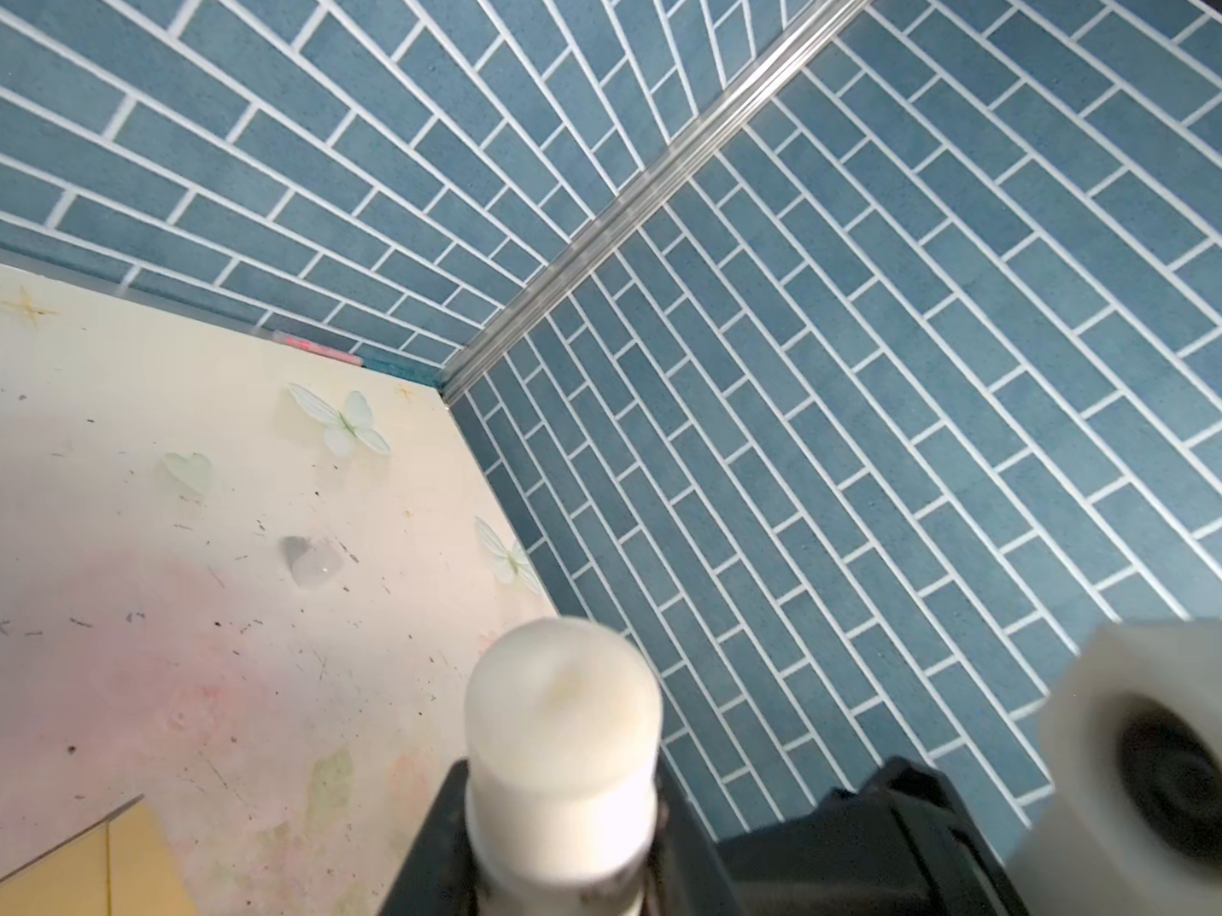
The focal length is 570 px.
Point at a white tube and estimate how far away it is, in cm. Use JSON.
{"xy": [562, 704], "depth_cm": 6.7}
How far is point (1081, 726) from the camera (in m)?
0.096
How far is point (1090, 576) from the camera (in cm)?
53.0
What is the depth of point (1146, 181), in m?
0.530
